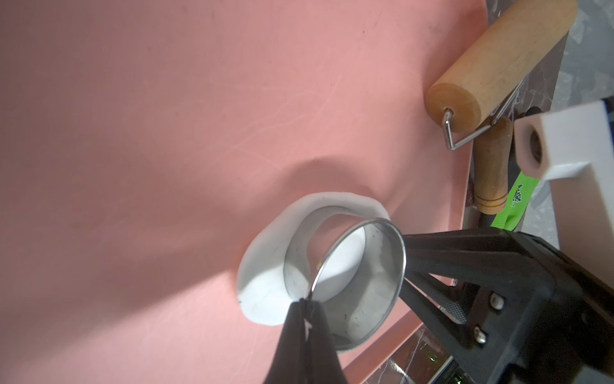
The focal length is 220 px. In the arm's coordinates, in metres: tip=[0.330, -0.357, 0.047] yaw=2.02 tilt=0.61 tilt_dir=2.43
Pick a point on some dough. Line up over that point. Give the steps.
Dough: at (262, 292)
Going straight down, the gripper lands at: (281, 283)
Offset right in the picture: about -0.008 m
Offset up in the picture: about -0.006 m
Picture right, in the arm's axes = (cos(yaw), sin(yaw)) = (cos(2.02), sin(2.02)) = (-0.434, 0.901)
Picture up, in the arm's axes = (-sin(yaw), cos(yaw)) = (-0.901, -0.434)
Move = offset right * picture right + offset up * picture up = -0.008 * (-0.434, 0.901) + (-0.006) * (-0.901, -0.434) = (0.009, -0.005) m
New position = tip + move = (0.330, -0.357) + (0.009, -0.005) = (0.339, -0.362) m
Length of the move = sqrt(0.009^2 + (-0.005)^2) = 0.010 m
Already lined up (within 0.02 m)? 0.010 < 0.02, so yes
